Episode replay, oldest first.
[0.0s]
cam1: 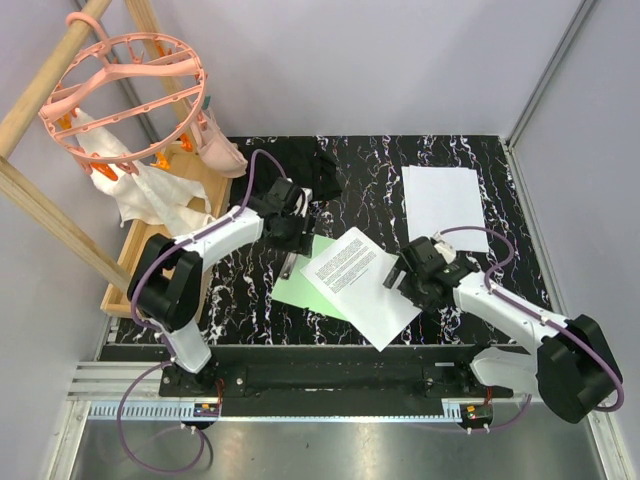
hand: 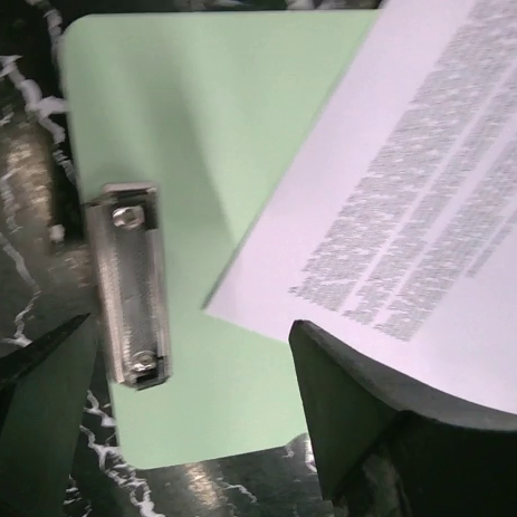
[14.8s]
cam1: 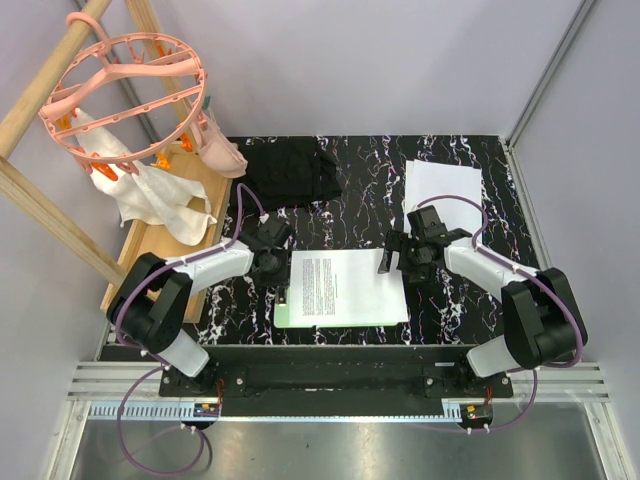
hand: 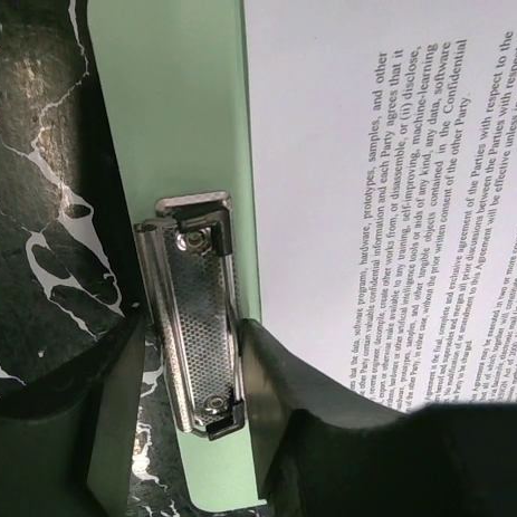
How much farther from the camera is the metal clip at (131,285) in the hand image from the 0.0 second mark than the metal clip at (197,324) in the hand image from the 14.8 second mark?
49 millimeters
